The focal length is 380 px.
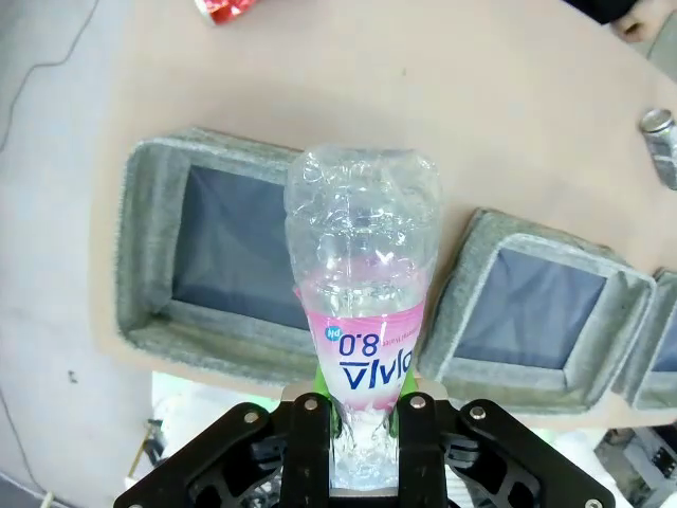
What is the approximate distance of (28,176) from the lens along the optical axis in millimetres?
1131

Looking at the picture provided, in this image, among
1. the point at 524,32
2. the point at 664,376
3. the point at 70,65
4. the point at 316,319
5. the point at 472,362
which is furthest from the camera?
the point at 70,65

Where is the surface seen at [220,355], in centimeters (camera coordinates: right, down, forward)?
(-13.3, 10.3, 39.6)

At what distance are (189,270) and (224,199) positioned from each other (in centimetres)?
9.5

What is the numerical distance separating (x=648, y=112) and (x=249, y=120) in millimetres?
527

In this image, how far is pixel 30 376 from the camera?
1.467 meters

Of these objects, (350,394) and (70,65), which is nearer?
(350,394)

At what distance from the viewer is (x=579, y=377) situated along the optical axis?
48.0 cm

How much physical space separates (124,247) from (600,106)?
57.3cm

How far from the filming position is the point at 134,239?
1.188 ft

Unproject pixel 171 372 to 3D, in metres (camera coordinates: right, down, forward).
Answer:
(-0.230, 0.150, 0.467)

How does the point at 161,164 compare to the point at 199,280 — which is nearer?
the point at 161,164

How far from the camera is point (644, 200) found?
0.422 meters

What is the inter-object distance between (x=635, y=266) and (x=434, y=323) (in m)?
0.336

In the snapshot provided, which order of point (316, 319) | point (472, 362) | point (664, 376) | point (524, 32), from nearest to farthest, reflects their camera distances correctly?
point (316, 319) → point (524, 32) → point (472, 362) → point (664, 376)

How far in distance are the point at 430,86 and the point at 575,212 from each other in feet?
0.802

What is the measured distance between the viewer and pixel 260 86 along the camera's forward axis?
36.4 centimetres

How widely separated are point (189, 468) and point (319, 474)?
3.5cm

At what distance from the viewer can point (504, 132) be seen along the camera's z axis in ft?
1.279

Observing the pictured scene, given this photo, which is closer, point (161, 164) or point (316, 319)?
point (316, 319)

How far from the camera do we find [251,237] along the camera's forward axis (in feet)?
1.343

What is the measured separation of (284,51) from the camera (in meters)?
0.353

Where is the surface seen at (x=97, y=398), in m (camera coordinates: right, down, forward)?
(-1.195, 0.675, 1.520)
